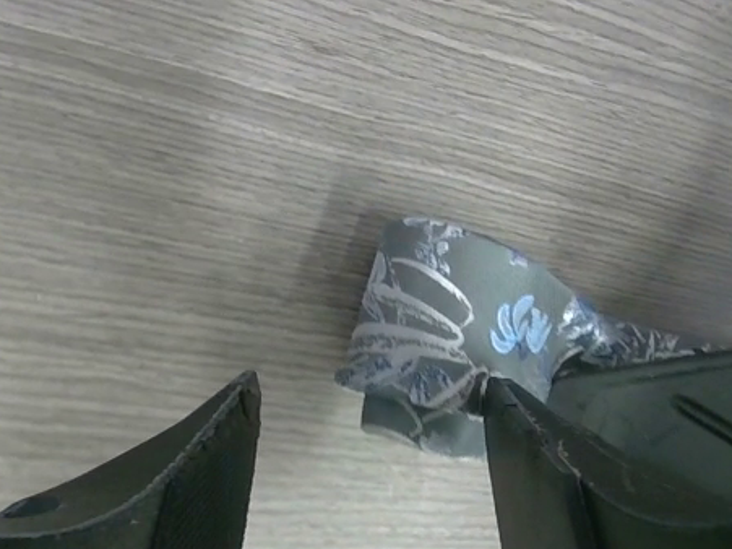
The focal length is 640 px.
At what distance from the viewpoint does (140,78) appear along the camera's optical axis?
15.8cm

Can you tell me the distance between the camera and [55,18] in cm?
15.2

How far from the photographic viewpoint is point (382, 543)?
19.0cm

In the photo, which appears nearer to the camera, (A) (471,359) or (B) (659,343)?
(A) (471,359)

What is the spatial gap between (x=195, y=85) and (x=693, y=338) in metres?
0.178

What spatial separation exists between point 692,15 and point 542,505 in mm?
178

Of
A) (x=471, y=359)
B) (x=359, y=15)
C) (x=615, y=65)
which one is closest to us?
(x=471, y=359)

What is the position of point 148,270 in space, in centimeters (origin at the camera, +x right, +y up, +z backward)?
(-5.5, 0.1, -16.3)

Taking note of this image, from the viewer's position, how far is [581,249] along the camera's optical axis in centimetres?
20.0

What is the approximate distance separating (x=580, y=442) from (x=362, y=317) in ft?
0.233

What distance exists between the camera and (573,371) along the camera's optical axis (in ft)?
0.586

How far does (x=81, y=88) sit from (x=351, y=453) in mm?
118

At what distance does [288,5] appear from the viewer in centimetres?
16.7

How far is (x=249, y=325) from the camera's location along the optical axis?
172 millimetres

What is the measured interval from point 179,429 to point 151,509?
3.2cm

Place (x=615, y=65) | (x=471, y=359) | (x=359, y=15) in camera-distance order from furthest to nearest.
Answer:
(x=615, y=65) → (x=359, y=15) → (x=471, y=359)

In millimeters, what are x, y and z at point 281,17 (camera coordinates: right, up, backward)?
(-21, 65, -167)

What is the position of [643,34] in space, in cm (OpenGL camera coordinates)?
(8.7, 7.5, -19.9)

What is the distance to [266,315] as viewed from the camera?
173 mm

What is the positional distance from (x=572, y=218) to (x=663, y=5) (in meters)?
0.073

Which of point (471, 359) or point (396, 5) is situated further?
point (396, 5)

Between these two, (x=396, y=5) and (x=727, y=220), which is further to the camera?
(x=727, y=220)

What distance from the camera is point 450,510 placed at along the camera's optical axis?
19.6cm
